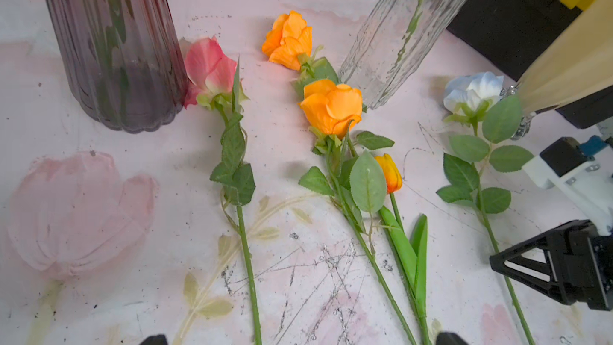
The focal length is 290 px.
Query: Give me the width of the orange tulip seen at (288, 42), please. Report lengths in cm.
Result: About 5.3 cm
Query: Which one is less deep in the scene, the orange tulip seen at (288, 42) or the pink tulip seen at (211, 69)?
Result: The pink tulip
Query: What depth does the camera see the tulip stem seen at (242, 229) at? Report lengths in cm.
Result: About 27.7 cm
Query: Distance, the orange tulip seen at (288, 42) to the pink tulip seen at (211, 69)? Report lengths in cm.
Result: About 10.5 cm
